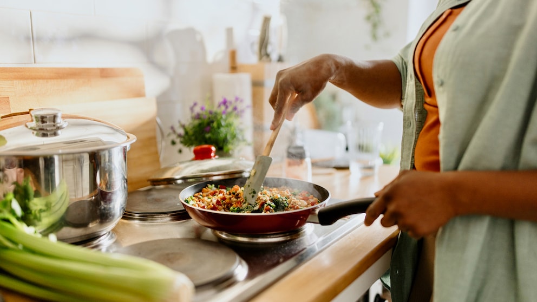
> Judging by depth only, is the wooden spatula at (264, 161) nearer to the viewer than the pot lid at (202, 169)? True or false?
true
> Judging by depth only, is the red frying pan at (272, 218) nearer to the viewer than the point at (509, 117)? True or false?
false
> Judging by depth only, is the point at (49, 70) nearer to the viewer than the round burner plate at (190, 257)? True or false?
false
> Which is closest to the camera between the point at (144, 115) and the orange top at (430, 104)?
the orange top at (430, 104)
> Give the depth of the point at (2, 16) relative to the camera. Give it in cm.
121.6 cm
